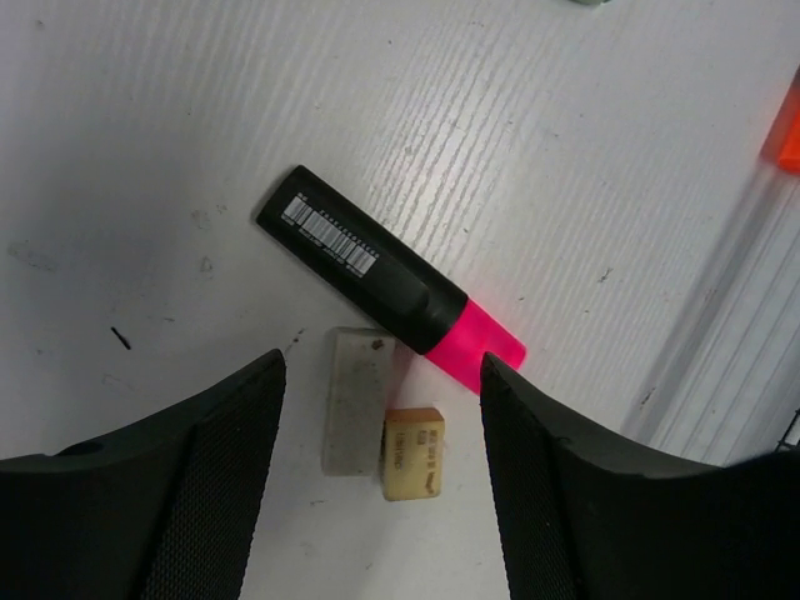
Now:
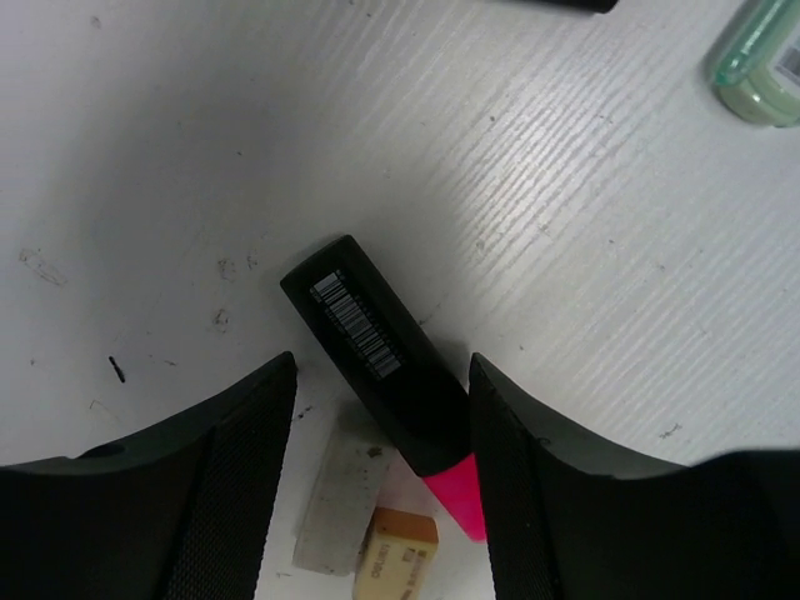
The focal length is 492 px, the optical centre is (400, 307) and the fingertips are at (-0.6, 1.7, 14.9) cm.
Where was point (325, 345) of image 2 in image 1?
[306, 261]
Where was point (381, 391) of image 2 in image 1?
[366, 286]
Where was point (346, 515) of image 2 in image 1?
[363, 411]
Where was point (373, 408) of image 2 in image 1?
[362, 302]
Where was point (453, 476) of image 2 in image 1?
[451, 340]
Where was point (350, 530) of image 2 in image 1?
[369, 425]
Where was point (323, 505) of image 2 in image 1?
[341, 407]
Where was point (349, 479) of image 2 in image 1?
[360, 376]
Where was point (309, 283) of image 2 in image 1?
[279, 211]
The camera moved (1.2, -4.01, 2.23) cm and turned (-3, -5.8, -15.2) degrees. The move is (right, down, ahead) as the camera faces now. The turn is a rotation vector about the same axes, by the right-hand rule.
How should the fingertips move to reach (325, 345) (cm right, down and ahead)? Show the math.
In image 1: (306, 261)
Lens distortion: small
Corrected for the turn = (306, 261) rotated by (3, 5.8, 15.2) degrees = (374, 219)
Parallax in y = 219 - 345 = -126 px
Pixels from centre = 219 - 307 = -88 px
Depth = (focal length * move down - pixels from centre * move ahead) / parallax = (492 * (-4.01) - (-88) * 2.23) / (-126) = (-1972.92 - (-196.24)) / (-126) = -1776.68 / (-126) = 14.1 cm
Right of the camera = (x - centre x) * depth / focal length = (325 - 400) * 14.1 / 492 = -2.1 cm
Down from the camera = (y - centre y) * depth / focal length = (345 - 307) * 14.1 / 492 = 1.1 cm
From the fingertips = (right, down, depth) - fingertips = (-2.1, 1.1, 14.1) - (-0.6, 1.7, 14.9) = (-1.5, -0.6, -0.8) cm
Would the fingertips close on that exact spot? maybe
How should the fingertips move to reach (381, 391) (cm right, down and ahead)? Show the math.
In image 1: (366, 286)
Lens distortion: small
Corrected for the turn = (366, 286) rotated by (3, 5.8, 15.2) degrees = (425, 259)
Parallax in y = 259 - 391 = -132 px
Pixels from centre = 259 - 307 = -48 px
Depth = (focal length * move down - pixels from centre * move ahead) / parallax = (492 * (-4.01) - (-48) * 2.23) / (-132) = (-1972.92 - (-107.04)) / (-132) = -1865.88 / (-132) = 14.1 cm
Right of the camera = (x - centre x) * depth / focal length = (381 - 400) * 14.1 / 492 = -0.5 cm
Down from the camera = (y - centre y) * depth / focal length = (391 - 307) * 14.1 / 492 = 2.4 cm
From the fingertips = (right, down, depth) - fingertips = (-0.5, 2.4, 14.1) - (-0.6, 1.7, 14.9) = (0.1, 0.7, -0.8) cm
Would the fingertips close on that exact spot? yes
